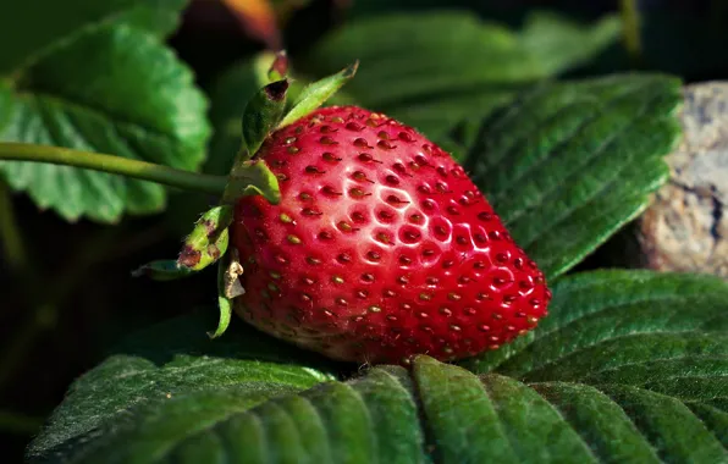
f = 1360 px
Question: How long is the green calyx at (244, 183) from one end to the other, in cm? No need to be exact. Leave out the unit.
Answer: 3

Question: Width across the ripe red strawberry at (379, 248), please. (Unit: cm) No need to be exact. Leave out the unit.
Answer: 3

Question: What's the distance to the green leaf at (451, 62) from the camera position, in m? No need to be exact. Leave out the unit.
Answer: 0.25

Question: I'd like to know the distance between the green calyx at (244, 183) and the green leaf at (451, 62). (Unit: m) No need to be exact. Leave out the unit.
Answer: 0.10

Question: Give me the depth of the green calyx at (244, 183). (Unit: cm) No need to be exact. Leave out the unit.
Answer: 15

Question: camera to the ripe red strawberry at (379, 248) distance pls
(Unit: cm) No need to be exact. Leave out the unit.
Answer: 16

